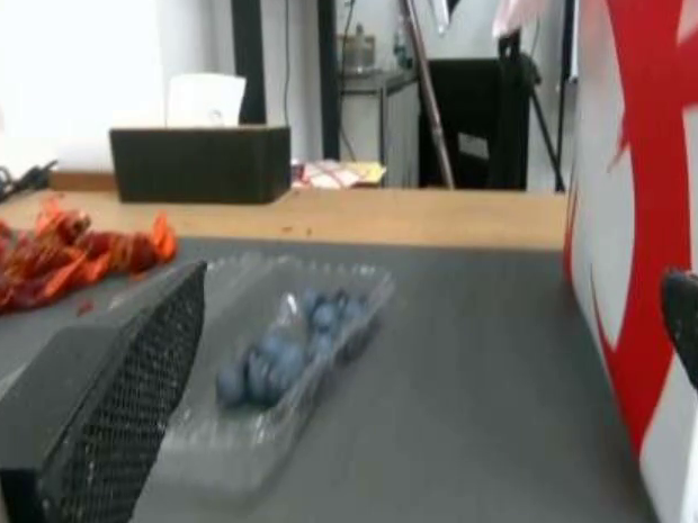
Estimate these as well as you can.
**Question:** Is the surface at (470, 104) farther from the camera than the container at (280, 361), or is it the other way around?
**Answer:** The surface at (470, 104)

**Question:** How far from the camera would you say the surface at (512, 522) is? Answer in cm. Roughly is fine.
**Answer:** 23 centimetres

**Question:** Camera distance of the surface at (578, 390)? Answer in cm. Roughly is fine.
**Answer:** 32 centimetres

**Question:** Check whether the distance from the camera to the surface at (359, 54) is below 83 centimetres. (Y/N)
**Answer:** N

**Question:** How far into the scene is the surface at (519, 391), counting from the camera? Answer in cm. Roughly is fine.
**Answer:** 32 centimetres

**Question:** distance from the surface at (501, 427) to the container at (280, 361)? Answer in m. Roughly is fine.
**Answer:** 0.13 metres

